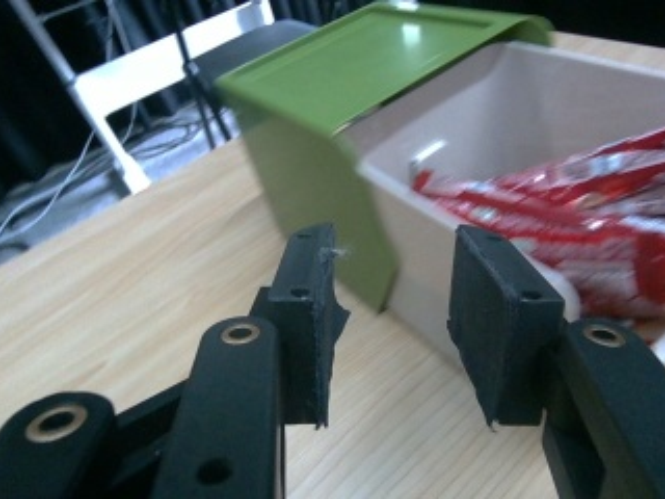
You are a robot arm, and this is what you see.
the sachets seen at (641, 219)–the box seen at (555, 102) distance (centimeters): 10
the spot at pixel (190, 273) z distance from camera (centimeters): 35
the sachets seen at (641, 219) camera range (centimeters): 17
